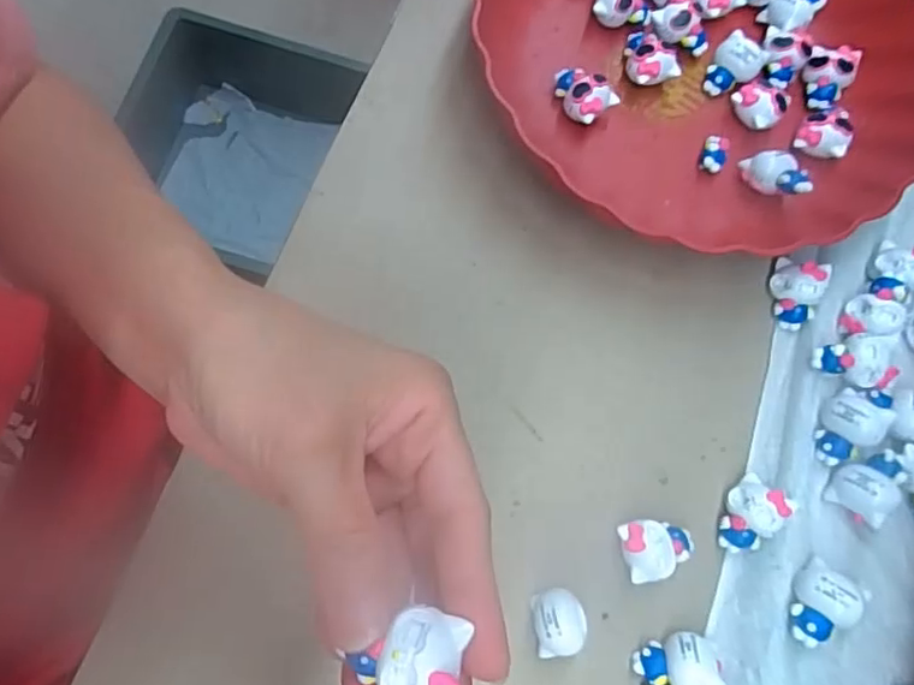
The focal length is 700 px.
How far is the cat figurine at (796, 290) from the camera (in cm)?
35.7
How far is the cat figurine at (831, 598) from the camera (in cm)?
29.8
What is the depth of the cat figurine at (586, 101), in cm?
38.4
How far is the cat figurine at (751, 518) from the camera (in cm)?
31.9
